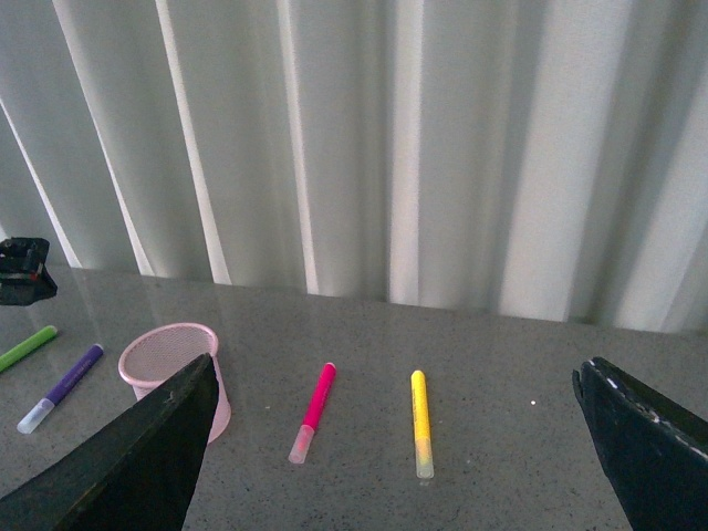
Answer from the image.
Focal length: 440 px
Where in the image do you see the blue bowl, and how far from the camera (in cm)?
The camera can't see the blue bowl from here.
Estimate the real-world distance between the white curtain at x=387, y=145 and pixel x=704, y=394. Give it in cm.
47.0cm
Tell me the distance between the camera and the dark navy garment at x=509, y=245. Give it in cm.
No dark navy garment in view, so I can't say.
